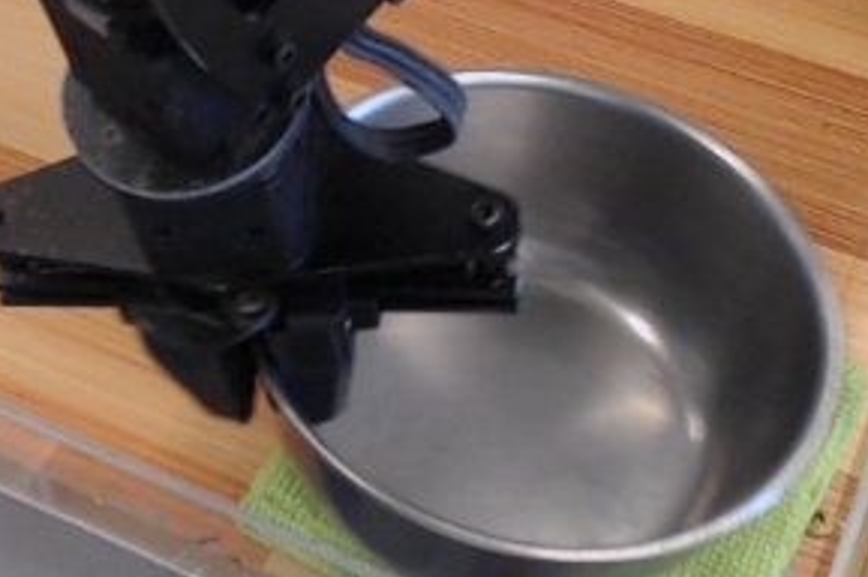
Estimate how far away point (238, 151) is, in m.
0.281
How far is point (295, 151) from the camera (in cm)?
30.9
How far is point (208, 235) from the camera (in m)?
0.310
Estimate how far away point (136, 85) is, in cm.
26.8
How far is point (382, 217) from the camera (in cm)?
32.3
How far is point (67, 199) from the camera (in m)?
0.335
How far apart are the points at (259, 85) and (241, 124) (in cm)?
2.0
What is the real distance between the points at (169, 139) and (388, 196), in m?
0.061
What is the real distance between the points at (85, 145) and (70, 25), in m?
0.025
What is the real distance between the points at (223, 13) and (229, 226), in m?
0.070
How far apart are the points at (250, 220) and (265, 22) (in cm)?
5.8
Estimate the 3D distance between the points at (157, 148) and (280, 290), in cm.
6.6
